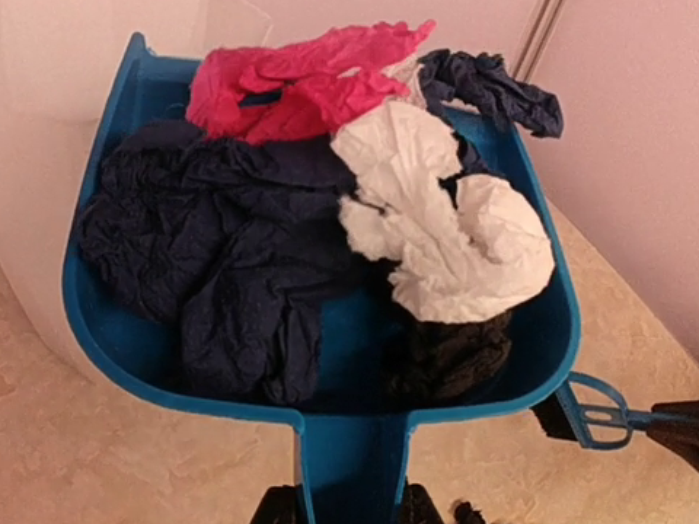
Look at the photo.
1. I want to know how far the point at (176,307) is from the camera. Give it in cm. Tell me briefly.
Relative to the camera, the point at (176,307) sits at a depth of 9.5 cm.
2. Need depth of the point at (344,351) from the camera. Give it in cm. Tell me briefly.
Measured from the camera, the point at (344,351) is 12.0 cm away.
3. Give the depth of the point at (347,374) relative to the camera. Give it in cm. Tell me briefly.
The range from the camera to the point at (347,374) is 11.8 cm.
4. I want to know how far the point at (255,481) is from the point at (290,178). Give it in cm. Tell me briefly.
The point at (290,178) lies at a distance from the point at (255,481) of about 35.1 cm.
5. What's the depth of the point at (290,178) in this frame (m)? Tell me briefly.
The range from the camera to the point at (290,178) is 0.100 m.
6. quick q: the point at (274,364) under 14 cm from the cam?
Yes.
